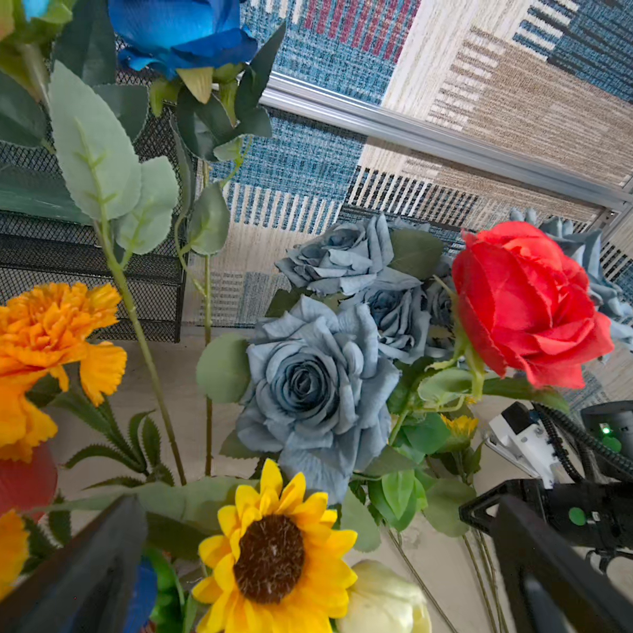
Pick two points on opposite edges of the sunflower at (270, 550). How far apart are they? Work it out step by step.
Real span ≈ 6.6 cm
Edges: (199, 550), (348, 550)
Span in pixels = 348 − 199 = 149 px
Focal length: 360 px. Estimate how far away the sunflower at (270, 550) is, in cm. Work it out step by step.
Depth = focal length × real span ÷ span in pixels = 360 × 6.6 ÷ 149 = 15.9 cm
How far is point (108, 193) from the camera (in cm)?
14.9
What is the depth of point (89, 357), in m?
0.14
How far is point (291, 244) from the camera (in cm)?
58.9
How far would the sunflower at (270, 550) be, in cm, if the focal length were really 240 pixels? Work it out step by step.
Depth = focal length × real span ÷ span in pixels = 240 × 6.6 ÷ 149 = 10.6 cm
